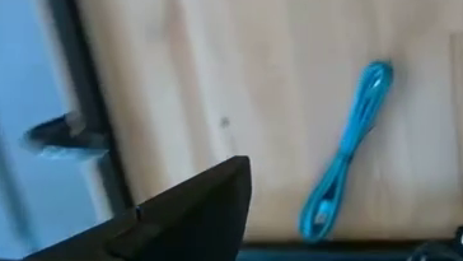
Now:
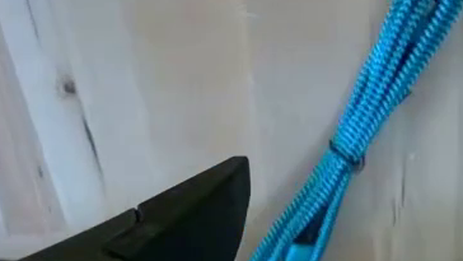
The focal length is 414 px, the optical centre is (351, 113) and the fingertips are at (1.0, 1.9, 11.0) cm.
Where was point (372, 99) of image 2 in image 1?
[353, 126]
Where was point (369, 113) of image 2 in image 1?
[352, 133]
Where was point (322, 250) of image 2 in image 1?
[338, 204]
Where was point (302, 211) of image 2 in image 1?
[325, 182]
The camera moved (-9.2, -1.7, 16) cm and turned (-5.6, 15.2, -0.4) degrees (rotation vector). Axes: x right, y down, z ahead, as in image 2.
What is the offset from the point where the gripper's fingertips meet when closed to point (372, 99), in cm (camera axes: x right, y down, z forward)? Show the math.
Same point in image 1: (353, 126)
Lens distortion: small
Corrected for the turn = (353, 126) rotated by (5.6, -15.2, 0.4) degrees = (241, 85)
Disparity in x = 241 − 372 = -131 px
Pixels from centre = 241 − 351 = -110 px
Depth = (focal length × move right − pixels from centre × move ahead) ÷ disparity = (414 × (-9.2) − (-110) × 16) ÷ (-131) = (-3808.8 − (-1760)) ÷ (-131) = -2048.8 ÷ (-131) = 15.6 cm
Right of the camera = (x − centre x) × depth ÷ focal length = (372 − 351) × 15.6 ÷ 414 = 0.8 cm
Down from the camera = (y − centre y) × depth ÷ focal length = (99 − 113) × 15.6 ÷ 414 = -0.5 cm
From the fingertips = (right, down, depth) − fingertips = (0.8, -0.5, 15.6) − (1.0, 1.9, 11.0) = (-0.2, -2.4, 4.6) cm
Between the fingers? no
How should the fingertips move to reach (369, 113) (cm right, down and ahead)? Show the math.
Same point in image 1: (352, 133)
Lens distortion: small
Corrected for the turn = (352, 133) rotated by (5.6, -15.2, 0.4) degrees = (239, 92)
Disparity in x = 239 − 369 = -130 px
Pixels from centre = 239 − 351 = -112 px
Depth = (focal length × move right − pixels from centre × move ahead) ÷ disparity = (414 × (-9.2) − (-112) × 16) ÷ (-130) = (-3808.8 − (-1792)) ÷ (-130) = -2016.8 ÷ (-130) = 15.5 cm
Right of the camera = (x − centre x) × depth ÷ focal length = (369 − 351) × 15.5 ÷ 414 = 0.7 cm
Down from the camera = (y − centre y) × depth ÷ focal length = (113 − 113) × 15.5 ÷ 414 = 0.0 cm
From the fingertips = (right, down, depth) − fingertips = (0.7, 0.0, 15.5) − (1.0, 1.9, 11.0) = (-0.3, -1.9, 4.5) cm
Between the fingers? no
